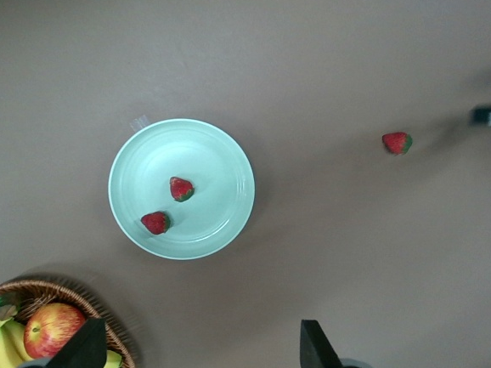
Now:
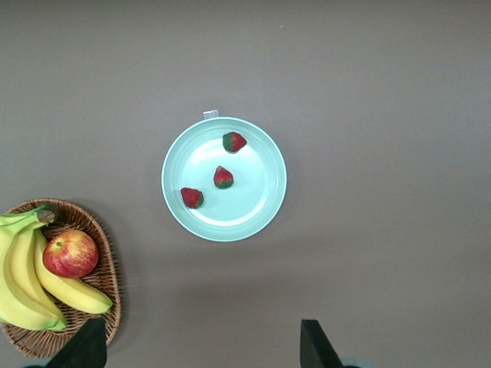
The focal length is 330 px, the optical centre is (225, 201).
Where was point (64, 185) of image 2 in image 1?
[13, 260]
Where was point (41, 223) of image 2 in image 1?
[4, 320]
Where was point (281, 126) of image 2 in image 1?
[223, 105]
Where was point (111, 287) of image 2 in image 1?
[113, 342]
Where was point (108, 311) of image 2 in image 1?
[120, 366]
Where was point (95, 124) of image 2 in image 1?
[12, 183]
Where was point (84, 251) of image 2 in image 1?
[67, 327]
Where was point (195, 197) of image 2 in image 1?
[160, 221]
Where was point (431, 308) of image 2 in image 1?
[436, 232]
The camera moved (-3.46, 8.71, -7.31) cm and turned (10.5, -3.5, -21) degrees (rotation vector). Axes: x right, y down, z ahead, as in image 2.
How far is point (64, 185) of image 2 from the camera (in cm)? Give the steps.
Match in image 1: (13, 260)
Lens distortion: small
Without the rotation = (13, 260) rotated by (-10.5, 3.5, 21) degrees = (17, 243)
Disparity in y = 243 - 185 = 58 px
Pixels from centre = 243 - 201 = 42 px
Depth = (focal length * move down - pixels from centre * move ahead) / disparity = (330 * 8.71 - 42 * (-7.31)) / 58 = (2874.3 - (-307.02)) / 58 = 3181.32 / 58 = 54.9 cm
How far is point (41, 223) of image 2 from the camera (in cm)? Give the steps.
Match in image 1: (4, 320)
Lens distortion: small
Without the rotation = (4, 320) rotated by (-10.5, 3.5, 21) degrees = (-19, 297)
Disparity in y = 297 - 223 = 74 px
Pixels from centre = 297 - 201 = 96 px
Depth = (focal length * move down - pixels from centre * move ahead) / disparity = (330 * 8.71 - 96 * (-7.31)) / 74 = (2874.3 - (-701.76)) / 74 = 3576.06 / 74 = 48.3 cm
